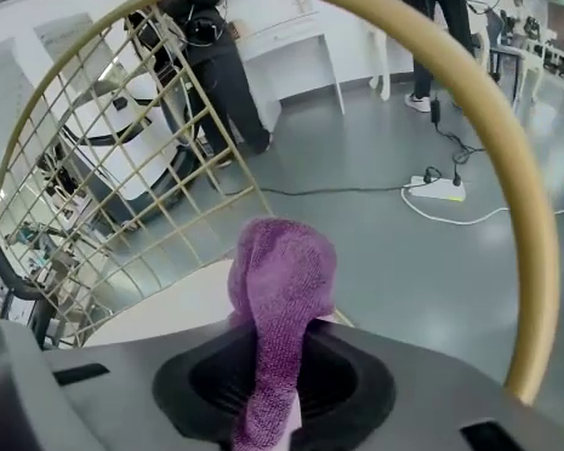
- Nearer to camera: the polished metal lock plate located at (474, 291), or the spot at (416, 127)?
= No polished metal lock plate in view
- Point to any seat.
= (181, 298)
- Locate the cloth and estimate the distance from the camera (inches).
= (282, 285), 3.6 in
